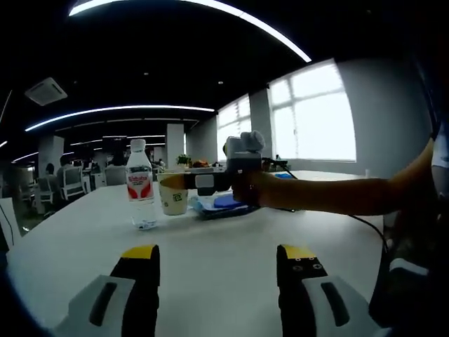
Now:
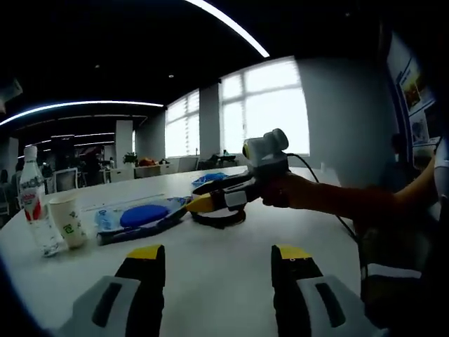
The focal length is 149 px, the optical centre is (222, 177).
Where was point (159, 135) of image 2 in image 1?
[211, 138]
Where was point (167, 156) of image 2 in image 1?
[220, 159]
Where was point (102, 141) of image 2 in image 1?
[154, 143]
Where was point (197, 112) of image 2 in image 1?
[248, 117]
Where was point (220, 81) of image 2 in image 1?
[268, 87]
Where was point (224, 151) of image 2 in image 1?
[277, 156]
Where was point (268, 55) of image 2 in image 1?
[310, 59]
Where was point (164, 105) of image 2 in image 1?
[215, 110]
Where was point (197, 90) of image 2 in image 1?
[247, 96]
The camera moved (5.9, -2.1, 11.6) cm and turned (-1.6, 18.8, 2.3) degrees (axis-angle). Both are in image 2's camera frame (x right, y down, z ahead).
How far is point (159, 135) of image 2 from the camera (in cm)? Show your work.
In image 1: (211, 138)
Lens distortion: too large to triangulate
Depth by eye ~ 492.3 cm
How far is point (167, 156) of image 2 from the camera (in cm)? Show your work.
In image 1: (220, 159)
Lens distortion: small
With the camera's turn undone = (220, 159) rotated by (1.6, -18.8, -2.3) degrees = (168, 155)
Parallax in x = 168 - 167 = 1 px, too small to triangulate
Depth by eye ~ 475.7 cm
